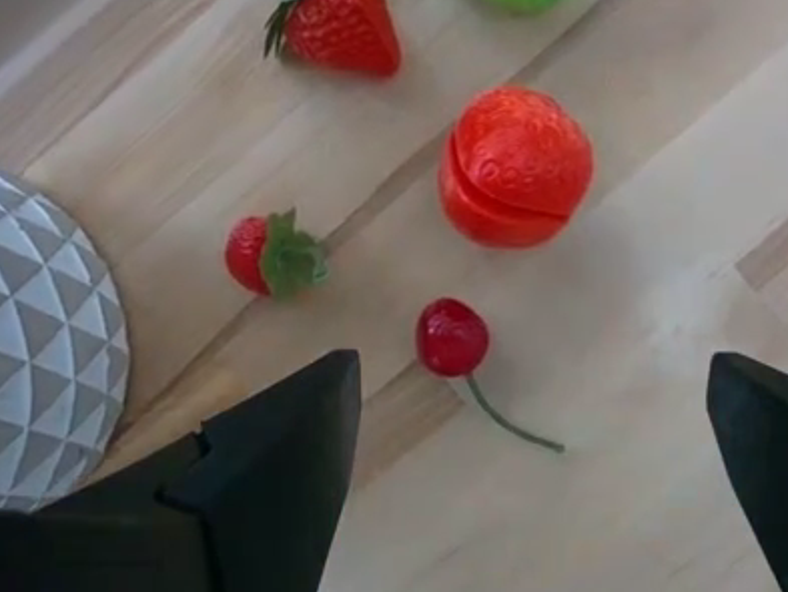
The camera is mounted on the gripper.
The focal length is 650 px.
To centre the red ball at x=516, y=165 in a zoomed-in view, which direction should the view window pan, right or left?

Right

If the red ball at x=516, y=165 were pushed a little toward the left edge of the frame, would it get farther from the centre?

No

